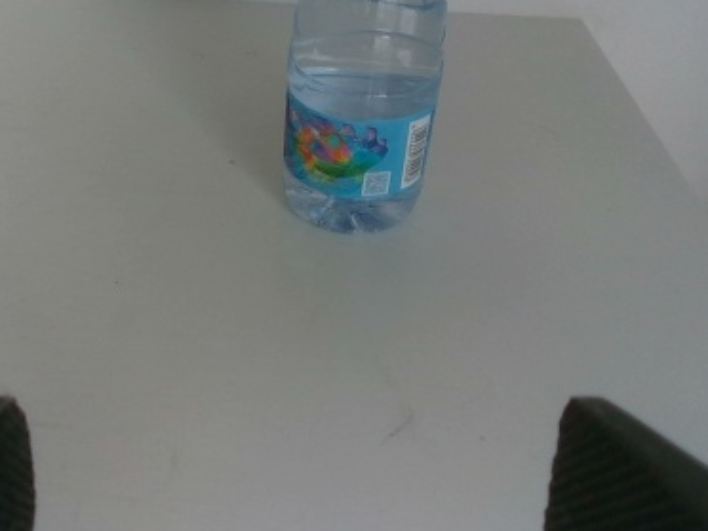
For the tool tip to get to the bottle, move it 1.5 in to the right, 1.4 in up and 9.5 in forward.
